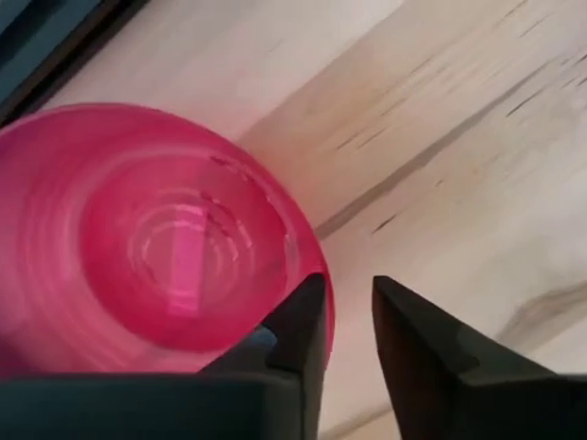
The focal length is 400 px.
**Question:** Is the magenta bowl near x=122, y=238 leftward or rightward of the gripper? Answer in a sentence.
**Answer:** In the photo, the magenta bowl near x=122, y=238 is found to the left of the gripper.

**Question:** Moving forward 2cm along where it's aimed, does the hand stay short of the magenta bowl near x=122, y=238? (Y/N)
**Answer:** Y.

